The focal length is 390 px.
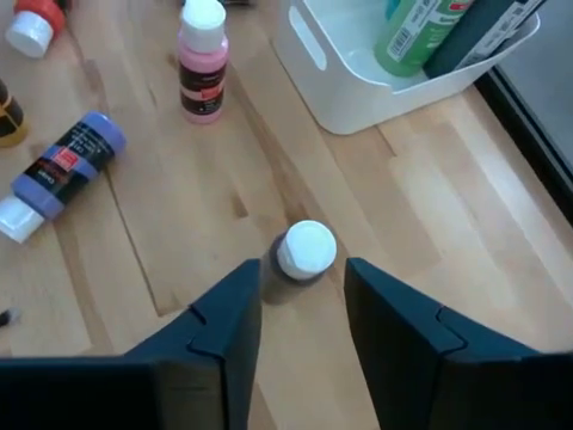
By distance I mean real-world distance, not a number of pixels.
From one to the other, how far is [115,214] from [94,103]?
0.097m

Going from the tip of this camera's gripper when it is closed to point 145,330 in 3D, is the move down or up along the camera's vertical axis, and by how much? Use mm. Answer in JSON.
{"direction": "down", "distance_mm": 59}

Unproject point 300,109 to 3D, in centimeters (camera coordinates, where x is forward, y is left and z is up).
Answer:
(34.2, -1.2, 9.3)

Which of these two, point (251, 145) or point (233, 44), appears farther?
point (233, 44)

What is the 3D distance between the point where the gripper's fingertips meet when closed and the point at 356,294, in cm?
1.4

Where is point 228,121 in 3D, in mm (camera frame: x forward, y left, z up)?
(322, 49, 78)

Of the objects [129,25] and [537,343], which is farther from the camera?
[129,25]

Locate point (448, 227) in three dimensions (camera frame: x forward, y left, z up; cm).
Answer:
(33.3, -13.7, -1.0)

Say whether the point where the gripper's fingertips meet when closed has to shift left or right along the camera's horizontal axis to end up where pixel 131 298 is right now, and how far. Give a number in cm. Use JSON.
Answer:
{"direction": "left", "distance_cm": 11.2}

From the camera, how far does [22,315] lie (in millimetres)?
242

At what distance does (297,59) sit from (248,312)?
288 mm

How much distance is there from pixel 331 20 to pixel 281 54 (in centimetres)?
7.2

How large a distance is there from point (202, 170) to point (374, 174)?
145 mm

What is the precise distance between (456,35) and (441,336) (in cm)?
34.1

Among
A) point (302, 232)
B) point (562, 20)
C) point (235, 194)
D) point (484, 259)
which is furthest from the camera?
point (562, 20)

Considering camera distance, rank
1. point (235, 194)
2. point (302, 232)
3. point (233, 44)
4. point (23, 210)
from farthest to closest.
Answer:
1. point (233, 44)
2. point (235, 194)
3. point (23, 210)
4. point (302, 232)

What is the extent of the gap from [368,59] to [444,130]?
10.0 cm

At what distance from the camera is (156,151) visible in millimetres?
300

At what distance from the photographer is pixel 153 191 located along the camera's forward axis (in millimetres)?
288

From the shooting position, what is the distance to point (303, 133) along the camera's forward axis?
335 mm

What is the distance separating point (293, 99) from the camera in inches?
13.54

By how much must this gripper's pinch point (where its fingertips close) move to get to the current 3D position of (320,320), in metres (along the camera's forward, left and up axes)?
(0.173, -0.017, -0.059)

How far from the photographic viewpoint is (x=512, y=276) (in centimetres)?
32.9

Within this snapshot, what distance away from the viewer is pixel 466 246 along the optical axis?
1.083 feet

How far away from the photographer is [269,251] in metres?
0.216

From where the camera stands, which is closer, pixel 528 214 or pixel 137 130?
pixel 137 130

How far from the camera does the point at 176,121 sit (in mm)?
312
